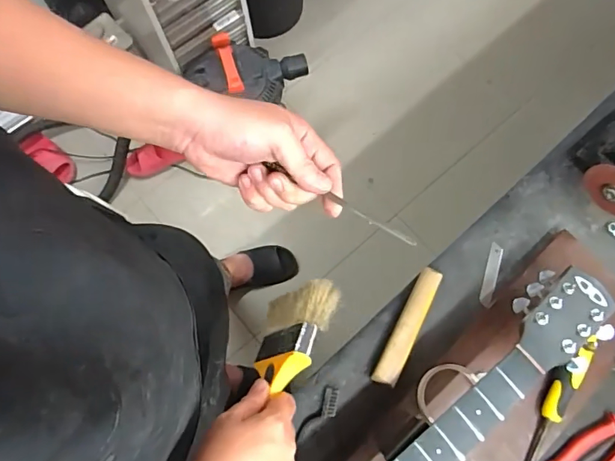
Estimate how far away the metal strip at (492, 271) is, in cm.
69.5
